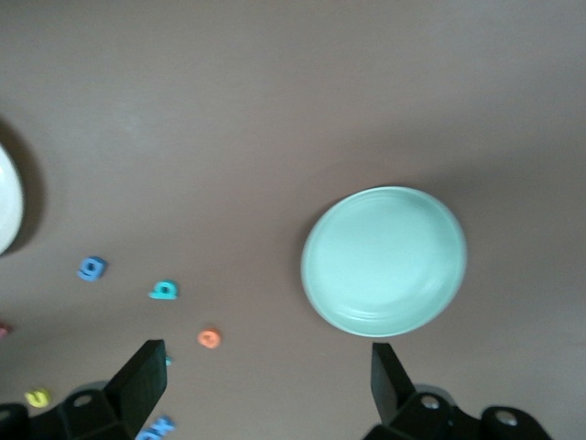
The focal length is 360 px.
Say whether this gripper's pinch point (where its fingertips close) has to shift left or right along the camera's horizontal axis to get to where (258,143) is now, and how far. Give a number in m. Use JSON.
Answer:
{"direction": "left", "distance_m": 0.032}

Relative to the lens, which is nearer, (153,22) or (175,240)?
(153,22)

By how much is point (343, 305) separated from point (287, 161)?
20.1 centimetres

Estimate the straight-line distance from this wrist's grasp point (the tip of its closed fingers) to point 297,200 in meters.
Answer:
0.285

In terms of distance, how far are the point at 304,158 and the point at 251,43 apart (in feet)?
0.451

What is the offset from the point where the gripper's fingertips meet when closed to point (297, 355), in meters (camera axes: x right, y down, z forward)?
(0.013, 0.128, 0.334)

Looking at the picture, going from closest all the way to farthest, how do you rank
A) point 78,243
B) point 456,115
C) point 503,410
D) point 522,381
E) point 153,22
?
point 503,410, point 153,22, point 456,115, point 78,243, point 522,381

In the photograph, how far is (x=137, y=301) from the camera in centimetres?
47.0

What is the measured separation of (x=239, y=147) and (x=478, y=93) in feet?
0.926

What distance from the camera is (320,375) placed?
0.509 m

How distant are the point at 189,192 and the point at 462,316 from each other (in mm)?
400

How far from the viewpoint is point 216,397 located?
51.6cm

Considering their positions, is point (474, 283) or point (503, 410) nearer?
point (503, 410)

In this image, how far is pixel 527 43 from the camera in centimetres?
38.9

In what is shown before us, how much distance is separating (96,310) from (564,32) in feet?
2.152

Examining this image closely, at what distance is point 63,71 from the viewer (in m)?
0.389

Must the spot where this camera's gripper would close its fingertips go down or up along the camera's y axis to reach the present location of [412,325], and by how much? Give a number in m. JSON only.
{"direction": "down", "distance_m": 0.076}

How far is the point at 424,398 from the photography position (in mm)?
106

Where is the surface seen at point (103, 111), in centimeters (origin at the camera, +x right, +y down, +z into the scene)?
(-22.0, -12.6, 40.1)

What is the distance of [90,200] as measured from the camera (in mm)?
430

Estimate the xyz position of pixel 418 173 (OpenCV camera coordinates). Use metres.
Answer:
(0.150, -0.058, 0.428)

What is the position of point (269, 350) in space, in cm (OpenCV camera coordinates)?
(-3.6, 18.1, 49.5)

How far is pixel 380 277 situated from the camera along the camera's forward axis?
462mm

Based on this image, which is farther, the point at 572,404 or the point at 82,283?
the point at 572,404

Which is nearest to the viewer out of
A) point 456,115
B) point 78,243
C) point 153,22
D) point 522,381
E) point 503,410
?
point 503,410

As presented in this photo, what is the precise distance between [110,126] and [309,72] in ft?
0.774

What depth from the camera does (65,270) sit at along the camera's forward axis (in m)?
0.455
